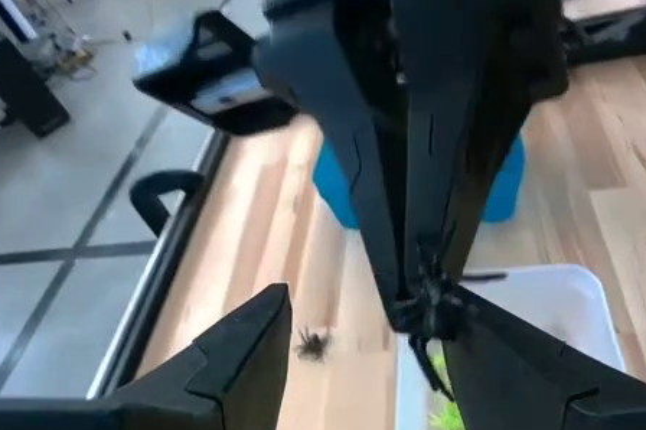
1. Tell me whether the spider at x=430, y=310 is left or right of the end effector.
right
